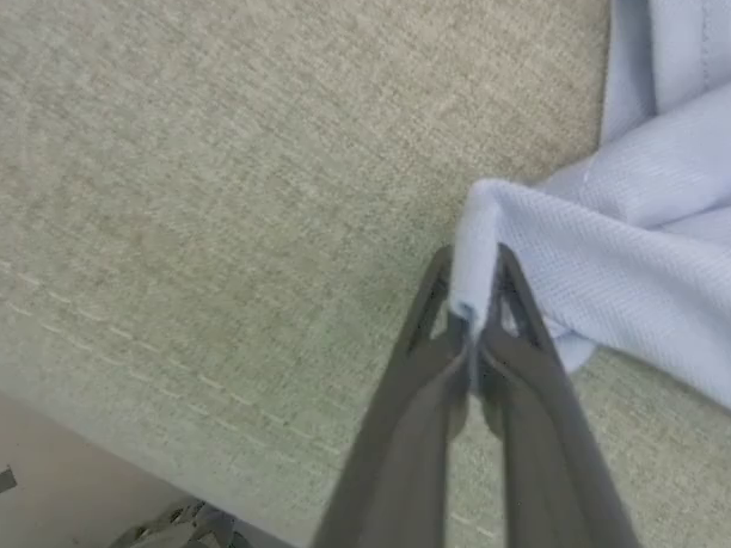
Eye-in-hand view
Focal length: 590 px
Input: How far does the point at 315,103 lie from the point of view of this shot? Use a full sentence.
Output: Along the camera's viewing axis, the point at 315,103 is 0.112 metres out.
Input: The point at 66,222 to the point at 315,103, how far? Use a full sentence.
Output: A straight line from the point at 66,222 to the point at 315,103 would be 0.050 metres long.
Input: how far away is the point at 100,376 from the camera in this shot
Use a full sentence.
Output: The estimated depth of the point at 100,376 from the camera is 0.121 metres.
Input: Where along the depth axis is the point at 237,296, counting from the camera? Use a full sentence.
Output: The point at 237,296 is at a depth of 0.116 metres.
